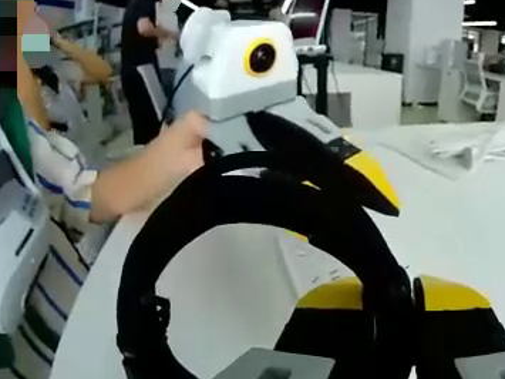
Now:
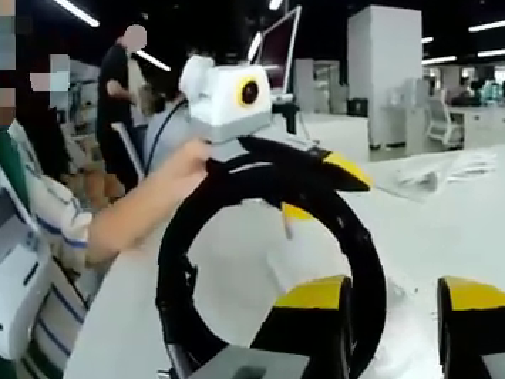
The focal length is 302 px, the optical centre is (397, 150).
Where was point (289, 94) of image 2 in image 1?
[322, 45]
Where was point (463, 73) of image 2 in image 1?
[502, 39]
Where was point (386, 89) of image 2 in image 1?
[423, 46]
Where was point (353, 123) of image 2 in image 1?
[387, 78]
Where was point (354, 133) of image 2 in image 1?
[387, 88]
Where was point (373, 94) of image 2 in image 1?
[409, 51]
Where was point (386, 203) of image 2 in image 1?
[417, 177]
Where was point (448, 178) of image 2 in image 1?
[485, 157]
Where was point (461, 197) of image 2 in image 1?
[496, 179]
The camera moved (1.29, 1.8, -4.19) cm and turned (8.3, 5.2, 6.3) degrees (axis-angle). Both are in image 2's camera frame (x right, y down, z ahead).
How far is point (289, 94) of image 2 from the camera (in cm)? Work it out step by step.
In image 1: (322, 45)
Lens distortion: too large to triangulate
Depth ~ 73.9 cm
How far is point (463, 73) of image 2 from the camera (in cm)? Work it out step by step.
In image 1: (502, 39)
Lens distortion: too large to triangulate
Depth ~ 549.1 cm
